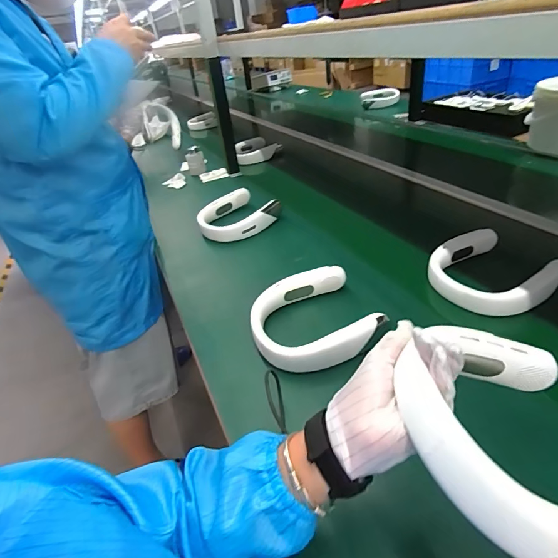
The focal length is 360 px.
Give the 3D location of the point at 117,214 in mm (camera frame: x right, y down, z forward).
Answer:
(-362, -148, 784)

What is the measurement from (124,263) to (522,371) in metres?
0.746

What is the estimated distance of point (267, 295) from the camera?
649 mm

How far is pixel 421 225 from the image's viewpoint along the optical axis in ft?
4.631

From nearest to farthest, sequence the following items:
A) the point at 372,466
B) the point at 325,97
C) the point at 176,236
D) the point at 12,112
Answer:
1. the point at 372,466
2. the point at 12,112
3. the point at 176,236
4. the point at 325,97

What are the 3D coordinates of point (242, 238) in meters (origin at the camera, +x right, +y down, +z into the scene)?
(-0.096, -0.109, 0.913)

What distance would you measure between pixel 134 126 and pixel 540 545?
5.365 feet

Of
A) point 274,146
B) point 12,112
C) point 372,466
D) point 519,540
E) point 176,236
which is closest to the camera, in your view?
point 519,540

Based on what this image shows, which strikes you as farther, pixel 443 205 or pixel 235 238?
pixel 443 205

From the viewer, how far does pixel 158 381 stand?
1015 millimetres

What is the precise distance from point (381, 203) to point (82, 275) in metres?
1.109

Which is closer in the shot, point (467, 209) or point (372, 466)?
point (372, 466)

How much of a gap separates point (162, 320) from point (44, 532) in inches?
32.02

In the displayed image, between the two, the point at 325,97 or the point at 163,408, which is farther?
the point at 325,97

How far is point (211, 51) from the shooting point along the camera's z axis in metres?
1.096

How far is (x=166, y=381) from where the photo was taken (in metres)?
1.029

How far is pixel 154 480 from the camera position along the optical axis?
1.275 ft

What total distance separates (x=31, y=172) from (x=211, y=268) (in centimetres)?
40.4

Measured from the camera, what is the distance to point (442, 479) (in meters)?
0.267

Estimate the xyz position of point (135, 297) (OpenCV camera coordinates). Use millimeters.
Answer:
(-345, 40, 864)

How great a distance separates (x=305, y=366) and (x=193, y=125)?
1979 millimetres

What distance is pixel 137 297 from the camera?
0.870 meters

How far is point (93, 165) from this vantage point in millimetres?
705
